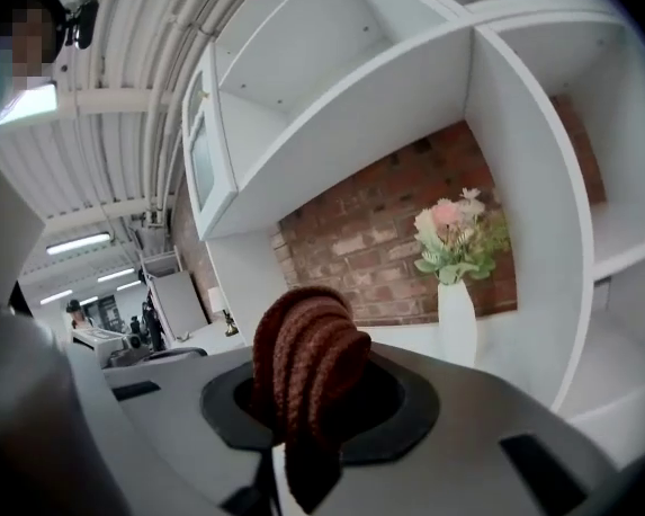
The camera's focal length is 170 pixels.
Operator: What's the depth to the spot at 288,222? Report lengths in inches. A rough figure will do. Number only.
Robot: 27
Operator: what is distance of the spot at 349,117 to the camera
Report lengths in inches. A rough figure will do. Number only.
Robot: 7
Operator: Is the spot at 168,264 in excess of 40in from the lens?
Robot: yes
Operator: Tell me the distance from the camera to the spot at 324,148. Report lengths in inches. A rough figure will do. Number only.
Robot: 10
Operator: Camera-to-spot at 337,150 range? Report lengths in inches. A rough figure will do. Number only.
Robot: 11
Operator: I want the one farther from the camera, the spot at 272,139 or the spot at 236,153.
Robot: spot at 272,139
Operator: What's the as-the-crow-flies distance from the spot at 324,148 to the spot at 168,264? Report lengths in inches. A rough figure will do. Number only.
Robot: 146
